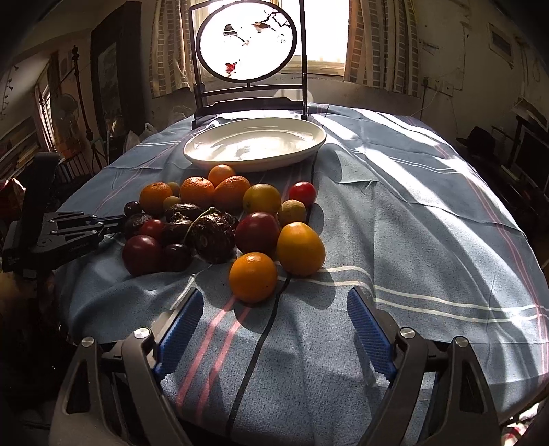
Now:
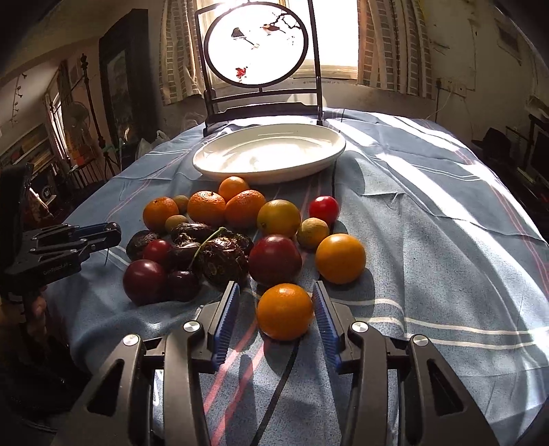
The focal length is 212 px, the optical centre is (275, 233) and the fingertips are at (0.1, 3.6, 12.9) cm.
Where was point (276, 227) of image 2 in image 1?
[259, 206]
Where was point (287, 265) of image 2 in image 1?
[269, 237]
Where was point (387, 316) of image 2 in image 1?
[355, 280]
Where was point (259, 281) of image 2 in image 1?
[244, 251]
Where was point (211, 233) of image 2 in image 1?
[203, 211]
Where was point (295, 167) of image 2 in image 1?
[278, 156]
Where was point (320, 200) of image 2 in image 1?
[299, 185]
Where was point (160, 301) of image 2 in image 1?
[155, 271]
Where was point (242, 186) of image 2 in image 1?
[230, 173]
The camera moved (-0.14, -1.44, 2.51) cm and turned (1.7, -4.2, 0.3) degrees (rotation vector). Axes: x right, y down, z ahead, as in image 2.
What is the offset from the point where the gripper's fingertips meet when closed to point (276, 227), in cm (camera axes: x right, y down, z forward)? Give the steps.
In image 1: (259, 206)
Lens distortion: small
With the camera's turn undone = (259, 206) rotated by (-1.7, 4.2, -0.3) degrees = (274, 212)
Disparity in y = 212 − 227 = -15 px
Pixels from centre = 212 − 233 = -21 px
Depth = (focal length × move down − pixels from centre × move ahead) ÷ disparity = (212 × (-1.44) − (-21) × 2.51) ÷ (-15) = (-305.28 − (-52.71)) ÷ (-15) = -252.57 ÷ (-15) = 16.8 cm
Right of the camera = (x − centre x) × depth ÷ focal length = (276 − 275) × 16.8 ÷ 212 = 0.1 cm
Down from the camera = (y − centre y) × depth ÷ focal length = (227 − 233) × 16.8 ÷ 212 = -0.5 cm
From the fingertips = (right, down, depth) − fingertips = (0.1, -0.5, 16.8) − (0.1, 3.6, 12.9) = (0.0, -4.1, 3.9) cm
Would the fingertips close on that exact spot? no
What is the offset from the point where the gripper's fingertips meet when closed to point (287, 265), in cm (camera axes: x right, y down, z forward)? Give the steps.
In image 1: (269, 237)
Lens distortion: small
With the camera's turn undone = (269, 237) rotated by (-1.7, 4.2, -0.3) degrees = (285, 243)
Disparity in y = 243 − 265 = -22 px
Pixels from centre = 243 − 233 = 10 px
Depth = (focal length × move down − pixels from centre × move ahead) ÷ disparity = (212 × (-1.44) − 10 × 2.51) ÷ (-22) = (-305.28 − 25.1) ÷ (-22) = -330.38 ÷ (-22) = 15.0 cm
Right of the camera = (x − centre x) × depth ÷ focal length = (287 − 275) × 15.0 ÷ 212 = 0.8 cm
Down from the camera = (y − centre y) × depth ÷ focal length = (265 − 233) × 15.0 ÷ 212 = 2.3 cm
From the fingertips = (right, down, depth) − fingertips = (0.8, 2.3, 15.0) − (0.1, 3.6, 12.9) = (0.7, -1.3, 2.1) cm
Would the fingertips close on that exact spot? no
